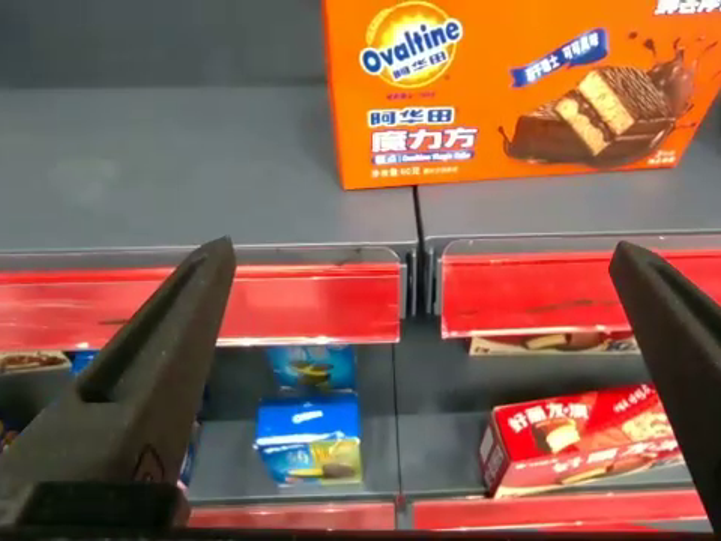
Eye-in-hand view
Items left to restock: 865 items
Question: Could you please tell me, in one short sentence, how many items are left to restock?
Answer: There are 865 items left to restock.

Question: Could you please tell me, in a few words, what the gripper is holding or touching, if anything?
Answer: Nothing, as far as visible

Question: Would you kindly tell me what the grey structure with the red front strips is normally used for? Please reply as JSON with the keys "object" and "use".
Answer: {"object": "shelf", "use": "storing and displaying goods"}

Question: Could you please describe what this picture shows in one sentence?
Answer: Two dark gripper fingers reach towards grey shelves with red front strips, which hold an orange Ovaltine box, a red snack box, and blue packages including an Oreo one.

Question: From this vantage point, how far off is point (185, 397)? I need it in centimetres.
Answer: 10 cm

